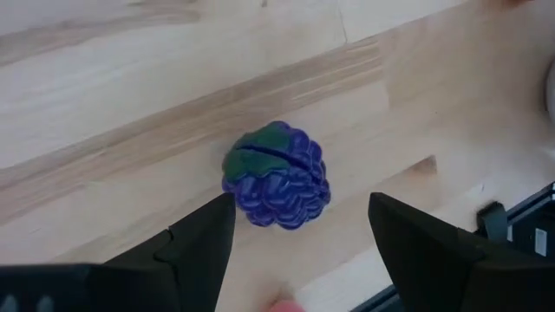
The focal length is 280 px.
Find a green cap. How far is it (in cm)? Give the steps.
Location: (252, 162)
Endpoints: (223, 164), (289, 142)
Apparent size = √((289 - 223)² + (164 - 142)²) = 70 px
Physical size ≈ 3.4 cm
Depth = focal length × physical size / apparent size = 280 × 3.4 / 70 = 13.6 cm
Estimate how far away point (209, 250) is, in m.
0.076
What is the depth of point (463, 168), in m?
0.223
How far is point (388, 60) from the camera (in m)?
0.176
